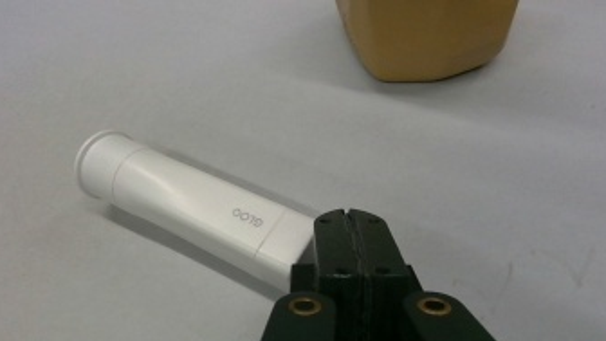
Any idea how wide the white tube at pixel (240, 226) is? Best guess: 2.2 cm.
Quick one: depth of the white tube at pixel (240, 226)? The camera is 11.8 cm from the white tube at pixel (240, 226).
